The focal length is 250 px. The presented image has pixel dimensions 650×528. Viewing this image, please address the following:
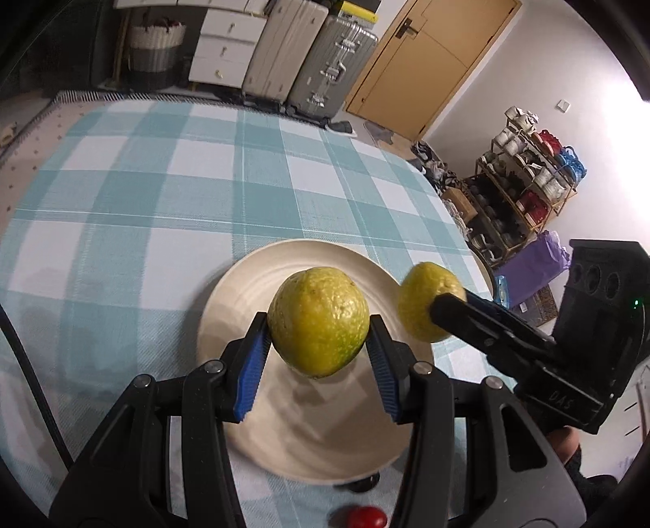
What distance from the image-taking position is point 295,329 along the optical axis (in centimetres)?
9.4

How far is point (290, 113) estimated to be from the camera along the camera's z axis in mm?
1405

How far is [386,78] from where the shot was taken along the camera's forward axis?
1.736 metres

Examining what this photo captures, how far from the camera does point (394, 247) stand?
1.025 feet

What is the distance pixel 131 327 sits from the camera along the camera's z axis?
13.5 centimetres

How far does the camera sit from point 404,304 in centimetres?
14.8

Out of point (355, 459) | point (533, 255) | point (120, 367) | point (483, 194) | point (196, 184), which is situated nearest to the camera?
point (120, 367)

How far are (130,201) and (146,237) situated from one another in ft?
0.163

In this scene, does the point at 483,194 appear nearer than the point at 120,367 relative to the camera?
No

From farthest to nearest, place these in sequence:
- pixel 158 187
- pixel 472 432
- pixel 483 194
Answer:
pixel 483 194, pixel 158 187, pixel 472 432

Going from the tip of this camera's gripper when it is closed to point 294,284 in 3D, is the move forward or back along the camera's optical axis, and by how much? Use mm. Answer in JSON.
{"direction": "back", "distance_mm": 25}

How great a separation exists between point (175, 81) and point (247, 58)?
0.502m

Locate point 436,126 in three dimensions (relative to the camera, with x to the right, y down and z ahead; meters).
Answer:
(1.247, -1.351, 2.175)

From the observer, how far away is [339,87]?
132.2 cm

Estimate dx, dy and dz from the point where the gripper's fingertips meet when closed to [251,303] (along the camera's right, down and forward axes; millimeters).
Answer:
(-51, 2, 51)

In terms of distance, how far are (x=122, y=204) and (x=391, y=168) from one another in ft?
1.475

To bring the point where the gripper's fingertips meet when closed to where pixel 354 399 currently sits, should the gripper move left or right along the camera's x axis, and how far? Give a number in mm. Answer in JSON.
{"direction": "right", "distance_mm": 29}

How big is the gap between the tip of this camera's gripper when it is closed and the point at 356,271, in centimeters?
11.1

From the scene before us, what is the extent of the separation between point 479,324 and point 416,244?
24.4cm

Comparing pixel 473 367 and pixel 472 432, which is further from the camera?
pixel 473 367

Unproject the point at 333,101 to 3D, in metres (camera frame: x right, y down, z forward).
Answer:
(0.094, -0.992, 1.400)

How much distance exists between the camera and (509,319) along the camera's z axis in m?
0.148

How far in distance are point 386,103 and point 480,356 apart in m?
2.336

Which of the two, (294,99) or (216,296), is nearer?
(216,296)

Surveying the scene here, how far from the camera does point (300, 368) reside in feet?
0.320

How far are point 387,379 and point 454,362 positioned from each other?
231 millimetres

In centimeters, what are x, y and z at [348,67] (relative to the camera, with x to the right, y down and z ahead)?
(18.0, -113.6, 119.7)
